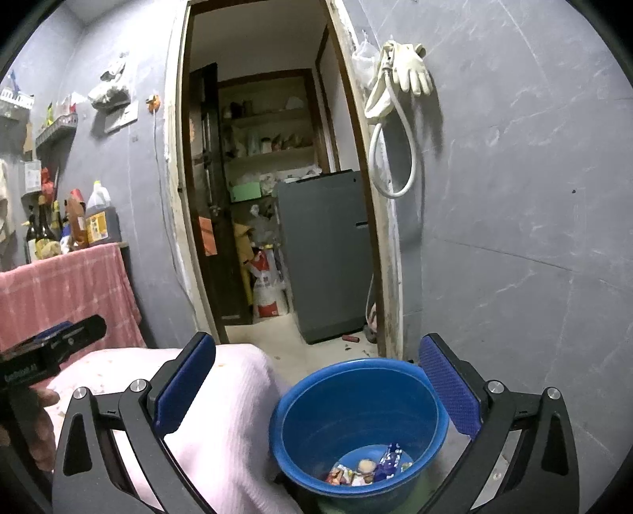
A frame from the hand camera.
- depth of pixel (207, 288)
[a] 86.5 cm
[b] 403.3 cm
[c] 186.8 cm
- [a]
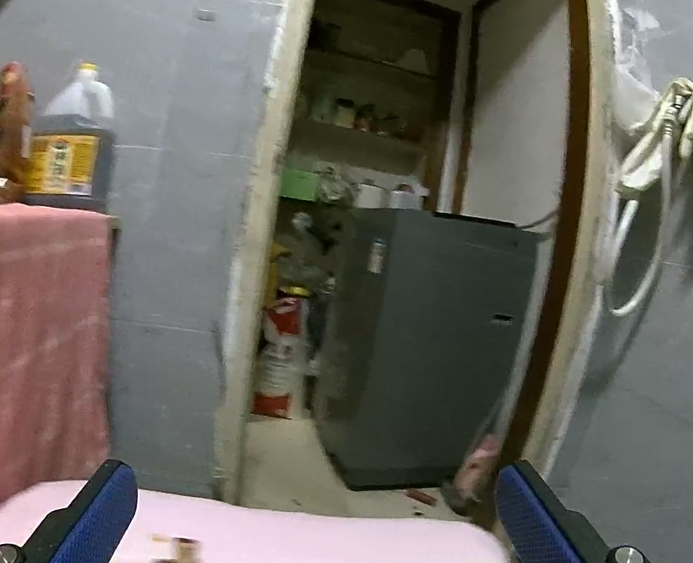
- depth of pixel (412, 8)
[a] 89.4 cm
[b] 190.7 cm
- [b]
